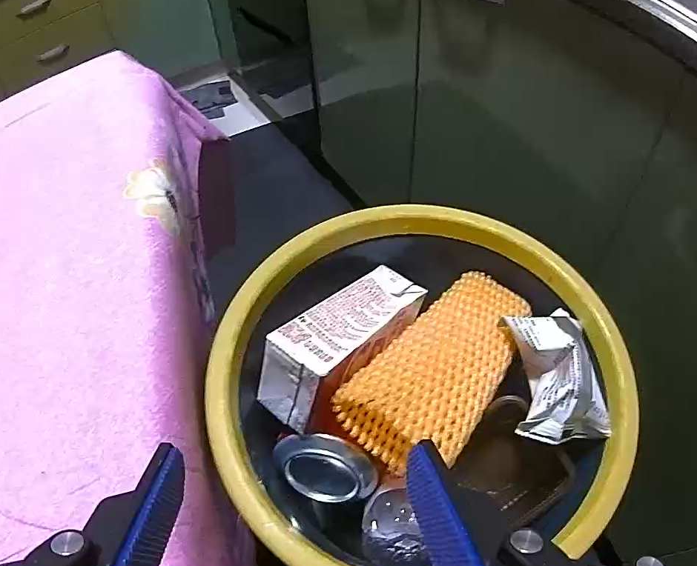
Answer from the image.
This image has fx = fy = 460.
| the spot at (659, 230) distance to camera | 16.1 inches |
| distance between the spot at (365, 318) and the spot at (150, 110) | 8.5 inches |
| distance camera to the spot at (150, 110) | 11.7 inches |
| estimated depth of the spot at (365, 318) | 10.1 inches |
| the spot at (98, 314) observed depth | 7.4 inches |
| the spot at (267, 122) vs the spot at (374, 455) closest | the spot at (374, 455) |
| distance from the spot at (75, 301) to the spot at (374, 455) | 6.6 inches |
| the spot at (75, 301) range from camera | 7.6 inches |
